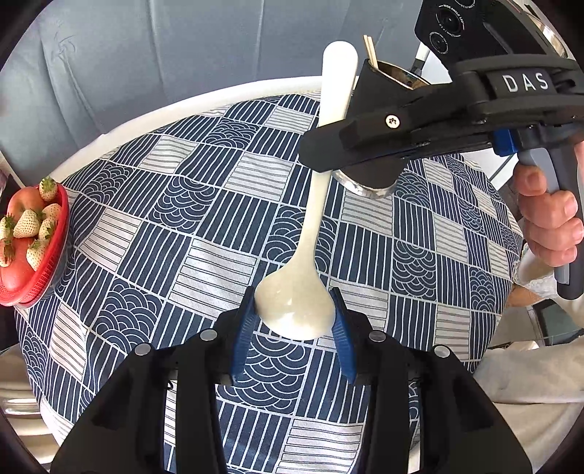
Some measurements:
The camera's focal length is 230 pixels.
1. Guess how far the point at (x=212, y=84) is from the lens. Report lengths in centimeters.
It's roughly 35.9 centimeters from the lens.
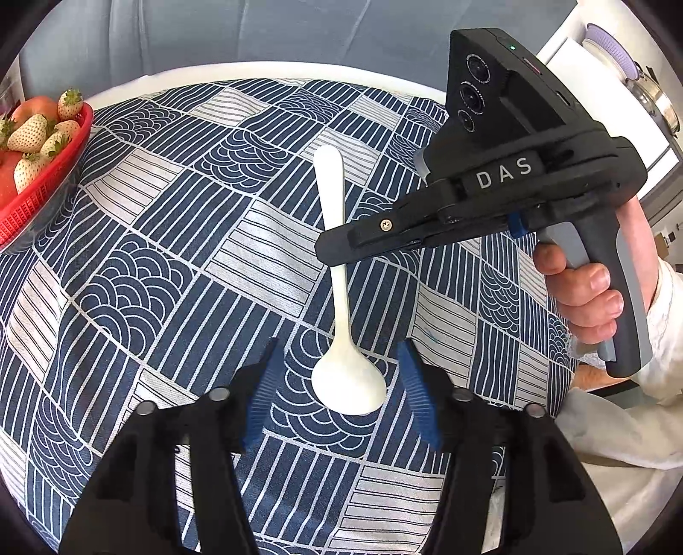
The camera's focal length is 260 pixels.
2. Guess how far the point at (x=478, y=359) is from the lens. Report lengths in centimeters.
It's roughly 20.3 centimeters from the lens.
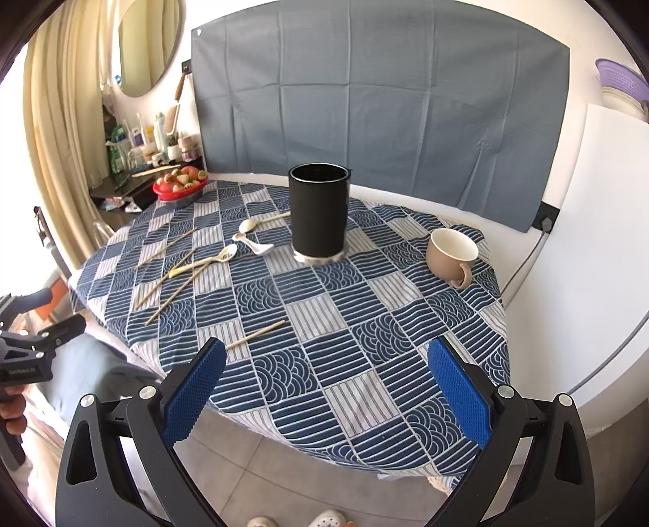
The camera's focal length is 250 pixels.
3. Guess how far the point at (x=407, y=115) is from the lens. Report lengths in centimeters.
It's roughly 52.7 centimeters from the lens.
